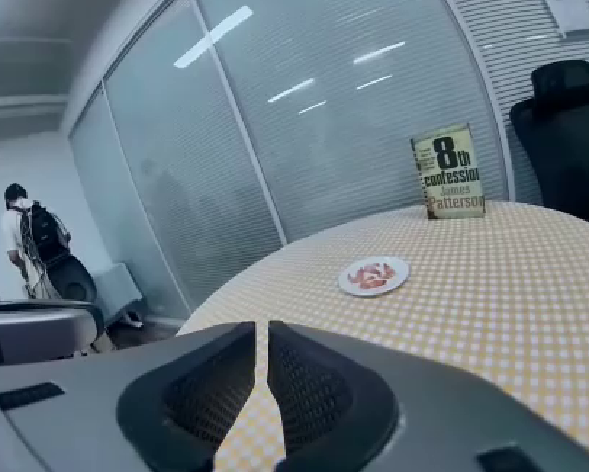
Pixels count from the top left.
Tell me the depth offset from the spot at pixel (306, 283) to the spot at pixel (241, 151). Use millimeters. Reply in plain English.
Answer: Depth difference is 495 mm.
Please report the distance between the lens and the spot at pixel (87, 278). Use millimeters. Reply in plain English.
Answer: That's 1190 mm.
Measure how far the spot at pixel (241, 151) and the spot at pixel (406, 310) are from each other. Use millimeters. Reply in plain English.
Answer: I get 1008 mm.
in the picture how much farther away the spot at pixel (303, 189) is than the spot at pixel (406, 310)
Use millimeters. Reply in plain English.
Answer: Estimated 682 mm.
